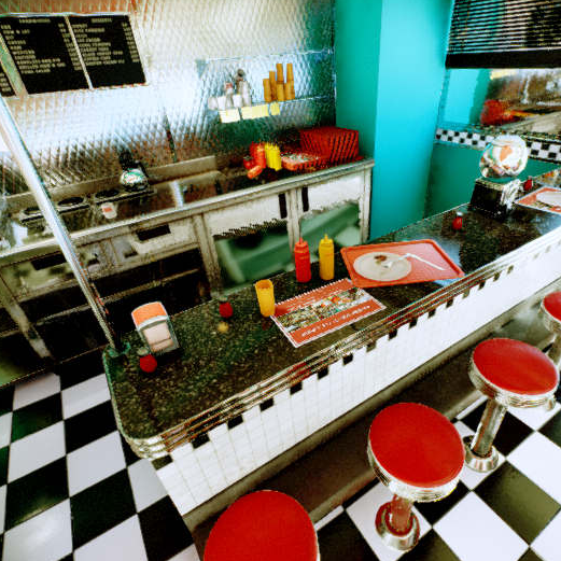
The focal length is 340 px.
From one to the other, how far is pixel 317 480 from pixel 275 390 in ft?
3.08

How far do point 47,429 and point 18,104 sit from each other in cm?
248

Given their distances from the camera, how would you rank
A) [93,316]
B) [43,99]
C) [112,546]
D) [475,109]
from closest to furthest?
[112,546]
[43,99]
[93,316]
[475,109]

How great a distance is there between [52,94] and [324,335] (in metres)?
3.02

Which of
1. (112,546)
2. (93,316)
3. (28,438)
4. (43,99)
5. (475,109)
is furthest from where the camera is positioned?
(475,109)

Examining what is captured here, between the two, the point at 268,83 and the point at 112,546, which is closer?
the point at 112,546

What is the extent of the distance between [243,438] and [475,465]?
142 centimetres

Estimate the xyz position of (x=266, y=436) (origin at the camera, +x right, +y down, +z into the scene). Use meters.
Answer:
(-0.07, 0.81, 1.76)

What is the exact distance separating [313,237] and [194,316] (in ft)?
7.75

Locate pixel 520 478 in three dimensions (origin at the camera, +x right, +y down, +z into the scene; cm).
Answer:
(142, 117, 188)

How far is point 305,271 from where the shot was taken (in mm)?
1750

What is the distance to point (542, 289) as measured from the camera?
9.44 feet

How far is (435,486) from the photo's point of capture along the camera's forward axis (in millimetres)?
1184

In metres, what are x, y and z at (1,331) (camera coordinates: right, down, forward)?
(-2.12, 0.40, 2.78)

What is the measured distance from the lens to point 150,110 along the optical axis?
3313 millimetres

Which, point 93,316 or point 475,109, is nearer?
point 93,316

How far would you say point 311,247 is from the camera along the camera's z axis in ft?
12.6

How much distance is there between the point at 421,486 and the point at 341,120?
401 cm

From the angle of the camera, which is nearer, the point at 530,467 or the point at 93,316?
the point at 530,467

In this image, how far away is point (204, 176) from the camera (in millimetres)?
3668

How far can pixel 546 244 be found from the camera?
2.02 metres

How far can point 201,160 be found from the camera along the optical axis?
12.1ft

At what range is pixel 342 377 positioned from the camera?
1.88 m
